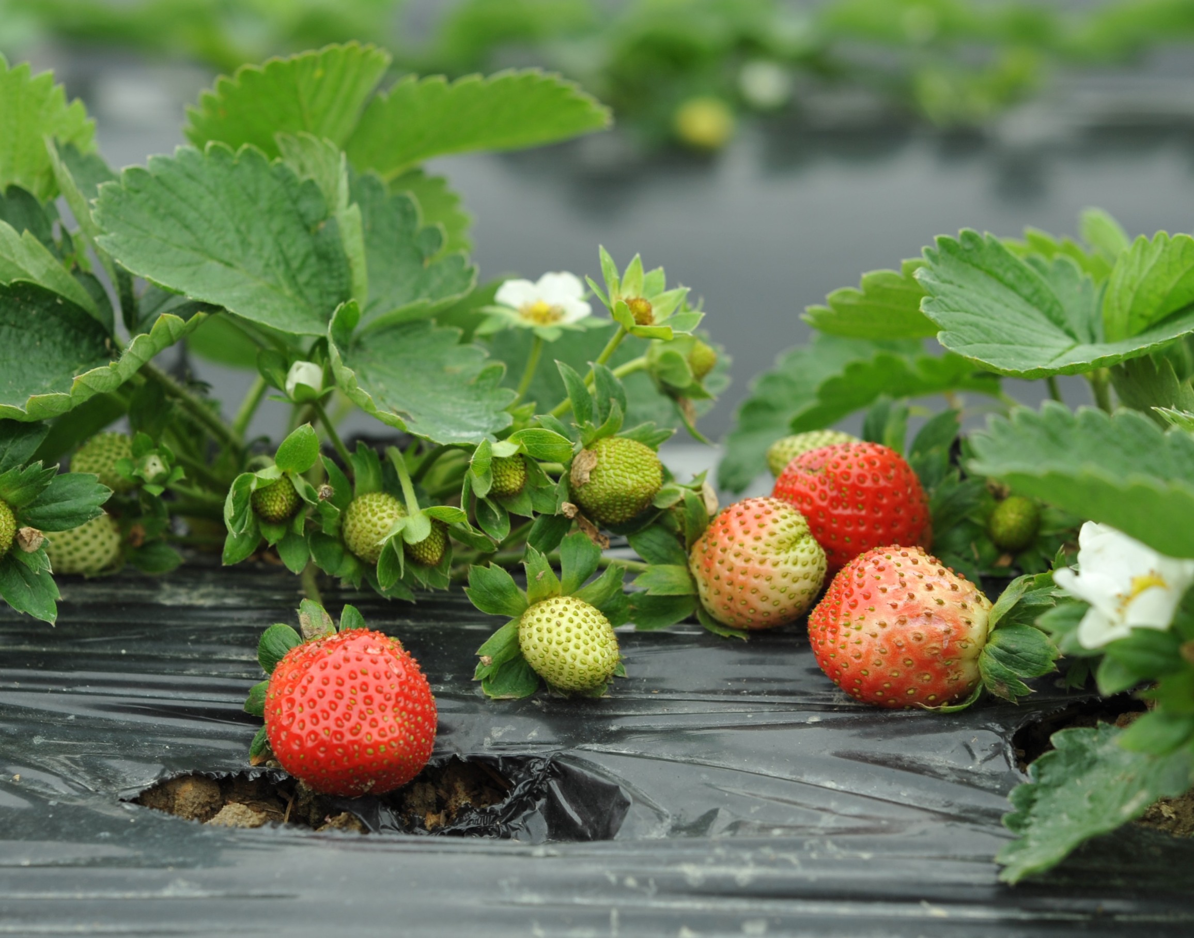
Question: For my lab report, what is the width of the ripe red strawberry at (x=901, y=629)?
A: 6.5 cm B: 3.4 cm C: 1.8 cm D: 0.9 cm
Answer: B

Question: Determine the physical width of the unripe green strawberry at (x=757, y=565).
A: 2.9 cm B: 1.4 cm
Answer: A

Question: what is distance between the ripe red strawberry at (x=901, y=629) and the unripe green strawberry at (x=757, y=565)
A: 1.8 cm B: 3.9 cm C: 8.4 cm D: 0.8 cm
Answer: B

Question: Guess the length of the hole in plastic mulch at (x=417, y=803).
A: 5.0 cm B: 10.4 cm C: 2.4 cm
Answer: B

